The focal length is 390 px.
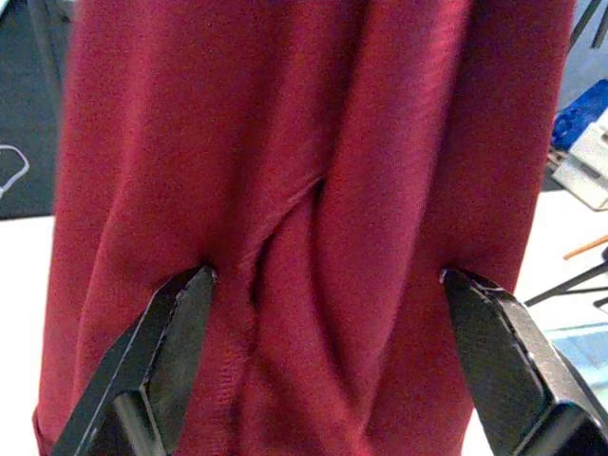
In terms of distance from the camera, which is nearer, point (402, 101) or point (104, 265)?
point (402, 101)

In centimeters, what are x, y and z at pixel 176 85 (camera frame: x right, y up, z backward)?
(-2.9, 3.1, -8.5)

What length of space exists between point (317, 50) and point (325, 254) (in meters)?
0.046

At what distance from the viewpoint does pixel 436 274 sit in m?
0.105

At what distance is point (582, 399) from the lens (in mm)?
64

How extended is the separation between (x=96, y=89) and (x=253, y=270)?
59mm

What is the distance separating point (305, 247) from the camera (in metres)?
0.097

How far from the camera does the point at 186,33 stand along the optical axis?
80 millimetres

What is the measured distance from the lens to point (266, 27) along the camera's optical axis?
0.079 meters

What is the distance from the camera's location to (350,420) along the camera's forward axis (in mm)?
107

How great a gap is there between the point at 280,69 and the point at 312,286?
0.054m

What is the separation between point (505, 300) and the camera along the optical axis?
8.6 centimetres

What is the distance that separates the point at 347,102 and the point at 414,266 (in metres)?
0.050

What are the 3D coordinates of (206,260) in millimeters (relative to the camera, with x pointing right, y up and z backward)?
(-27, -9, -103)

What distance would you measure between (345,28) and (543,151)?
6.2cm

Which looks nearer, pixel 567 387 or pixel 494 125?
pixel 567 387

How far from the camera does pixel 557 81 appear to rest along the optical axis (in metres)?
0.093

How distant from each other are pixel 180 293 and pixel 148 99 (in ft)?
0.146

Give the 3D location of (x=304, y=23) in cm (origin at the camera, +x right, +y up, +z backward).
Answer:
(-0.1, 4.1, -7.7)

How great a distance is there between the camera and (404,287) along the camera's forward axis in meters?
0.108
